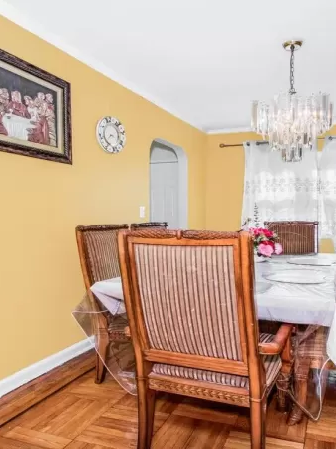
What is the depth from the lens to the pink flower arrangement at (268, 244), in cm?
213.1
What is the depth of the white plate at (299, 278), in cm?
195.0
